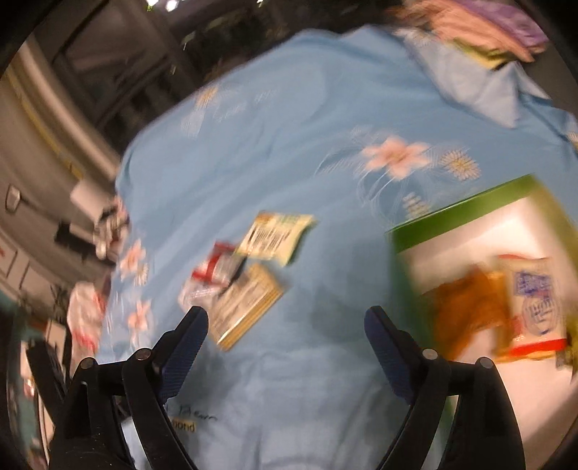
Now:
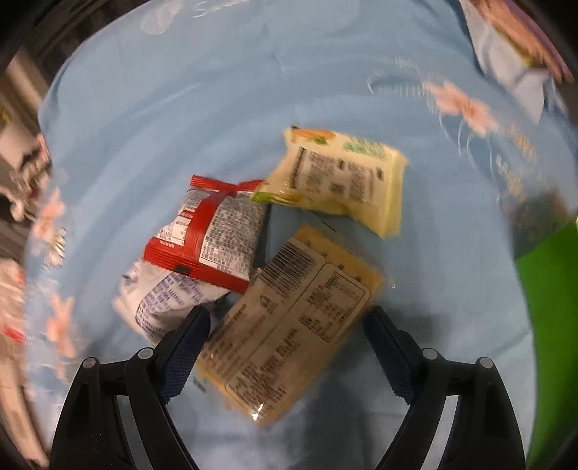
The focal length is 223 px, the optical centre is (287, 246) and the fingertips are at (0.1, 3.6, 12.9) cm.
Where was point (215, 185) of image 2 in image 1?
[224, 246]
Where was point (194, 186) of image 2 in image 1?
[215, 245]
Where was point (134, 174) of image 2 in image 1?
[189, 238]
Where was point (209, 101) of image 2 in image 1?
[228, 193]
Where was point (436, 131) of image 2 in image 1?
[350, 194]
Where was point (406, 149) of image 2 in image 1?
[321, 212]
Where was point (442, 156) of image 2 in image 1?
[346, 211]
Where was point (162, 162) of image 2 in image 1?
[203, 232]
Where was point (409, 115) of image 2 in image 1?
[336, 185]
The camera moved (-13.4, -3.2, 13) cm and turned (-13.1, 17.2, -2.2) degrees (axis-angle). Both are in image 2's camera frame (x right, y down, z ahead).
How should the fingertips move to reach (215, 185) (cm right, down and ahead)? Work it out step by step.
Match in image 1: (224, 246)
Lens distortion: small
Without the rotation = (224, 246) rotated by (13.1, -17.2, 2.2) degrees = (140, 185)
Disparity in x = 140 - 215 = -75 px
Pixels from centre = 140 - 287 = -147 px
Depth = (focal length · move right - pixels from centre · move ahead) / disparity = (223 · (-13.4) - (-147) · 13) / (-75) = (-2988.2 - (-1911)) / (-75) = -1077.2 / (-75) = 14.4 cm
Right of the camera ≈ -5.0 cm
Down from the camera ≈ -4.3 cm
Offset = (right, down, depth) - fingertips = (-5.0, -4.3, 14.4) - (0.1, 3.6, 12.9) = (-5.1, -7.9, 1.5) cm
If I closed now, would that point be between the fingertips? no
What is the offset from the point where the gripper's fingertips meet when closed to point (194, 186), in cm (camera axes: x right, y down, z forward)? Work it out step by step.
Match in image 1: (215, 245)
Lens distortion: small
Without the rotation = (215, 245) rotated by (13.1, -17.2, 2.2) degrees = (127, 183)
Disparity in x = 127 - 194 = -67 px
Pixels from centre = 127 - 287 = -160 px
Depth = (focal length · move right - pixels from centre · move ahead) / disparity = (223 · (-13.4) - (-160) · 13) / (-67) = (-2988.2 - (-2080)) / (-67) = -908.2 / (-67) = 13.6 cm
Right of the camera ≈ -6.3 cm
Down from the camera ≈ -4.1 cm
Offset = (right, down, depth) - fingertips = (-6.3, -4.1, 13.6) - (0.1, 3.6, 12.9) = (-6.4, -7.7, 0.7) cm
If I closed now, would that point be between the fingertips? no
